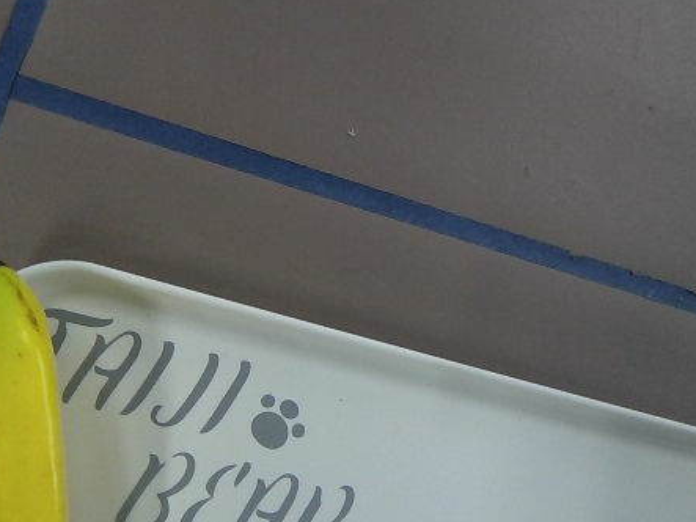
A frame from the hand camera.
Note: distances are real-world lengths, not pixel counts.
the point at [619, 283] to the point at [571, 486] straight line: 3 inches
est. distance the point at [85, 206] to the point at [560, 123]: 8 inches
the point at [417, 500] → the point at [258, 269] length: 4 inches
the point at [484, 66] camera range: 12 inches
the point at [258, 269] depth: 11 inches
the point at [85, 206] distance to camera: 11 inches
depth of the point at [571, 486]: 12 inches
